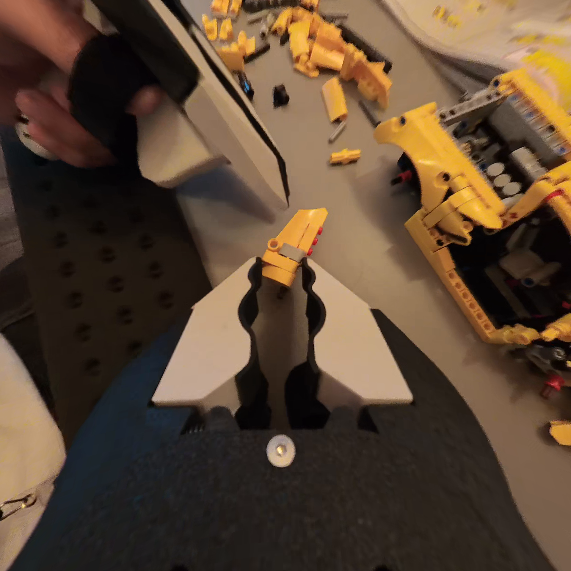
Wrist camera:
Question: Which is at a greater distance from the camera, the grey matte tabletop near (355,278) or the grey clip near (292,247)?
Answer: The farther one is the grey matte tabletop.

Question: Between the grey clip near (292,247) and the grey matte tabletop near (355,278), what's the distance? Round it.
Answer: The distance is about 6 centimeters.

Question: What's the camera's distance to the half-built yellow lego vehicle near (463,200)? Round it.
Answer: I'd estimate 14 centimeters.

